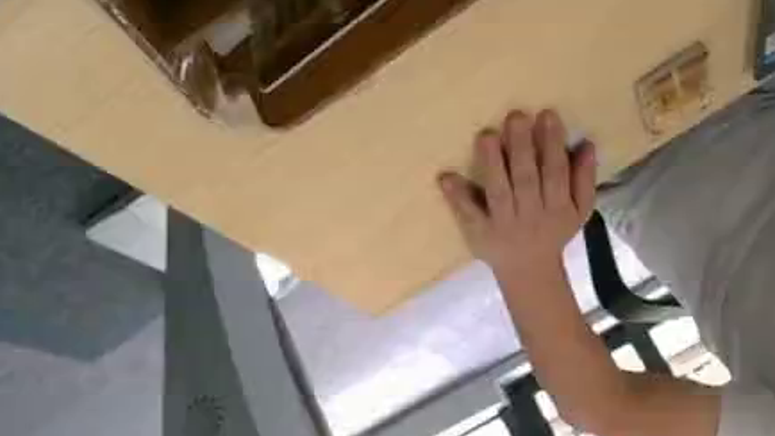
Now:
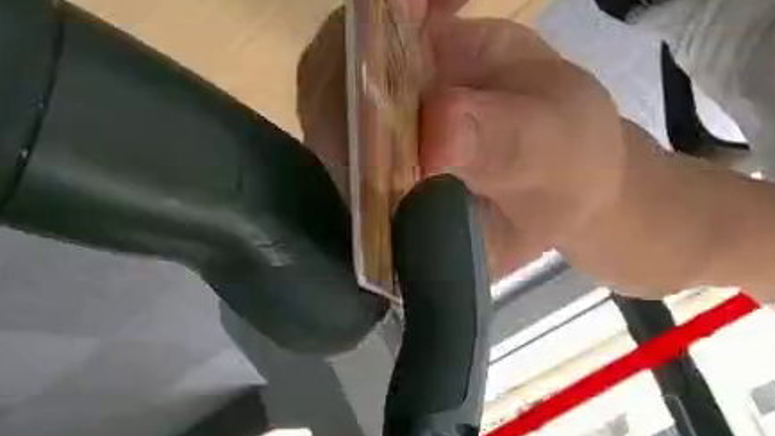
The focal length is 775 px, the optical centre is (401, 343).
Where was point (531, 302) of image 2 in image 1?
[414, 417]
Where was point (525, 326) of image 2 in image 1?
out of view
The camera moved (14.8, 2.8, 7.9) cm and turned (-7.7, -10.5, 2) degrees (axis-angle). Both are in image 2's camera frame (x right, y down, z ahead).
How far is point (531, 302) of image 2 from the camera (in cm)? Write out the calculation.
In image 1: (414, 417)
Lens distortion: small
With the camera's turn undone = (414, 417) rotated by (7.7, 10.5, -2) degrees = (559, 310)
Parallax in x = 559 − 531 = 28 px
Pixels from centre = 559 − 401 = 158 px
Depth = (focal length × move right − pixels from centre × move ahead) / parallax = (775 × 14.8 − 158 × 7.9) / 28 = (11470 − 1248.2) / 28 = 10221.8 / 28 = 365.1 cm
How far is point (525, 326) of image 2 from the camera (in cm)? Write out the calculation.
In image 1: out of view, so can't triangulate
Estimated depth ≈ 366.4 cm
